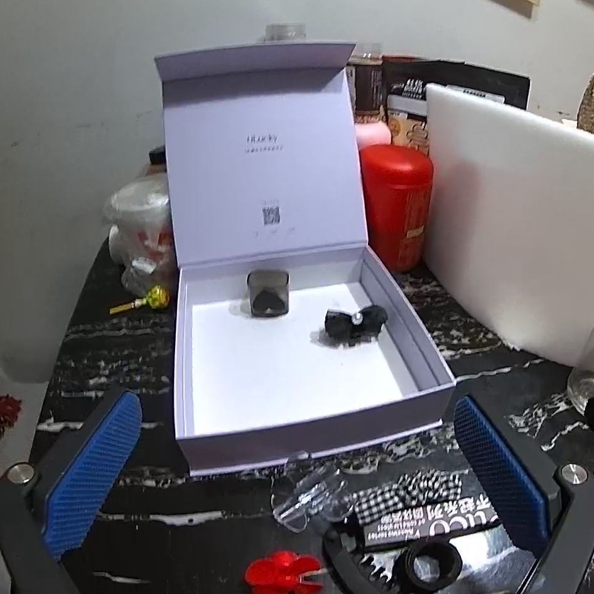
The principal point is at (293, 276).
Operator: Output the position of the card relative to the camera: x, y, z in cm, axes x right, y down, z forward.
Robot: [9.4, 16.8, 23.7]
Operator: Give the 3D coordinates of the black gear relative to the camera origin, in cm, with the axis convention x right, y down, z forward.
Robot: [10.1, 21.2, 21.2]
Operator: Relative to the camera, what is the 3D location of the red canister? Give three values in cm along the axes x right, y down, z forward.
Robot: [12.3, -8.7, 44.4]
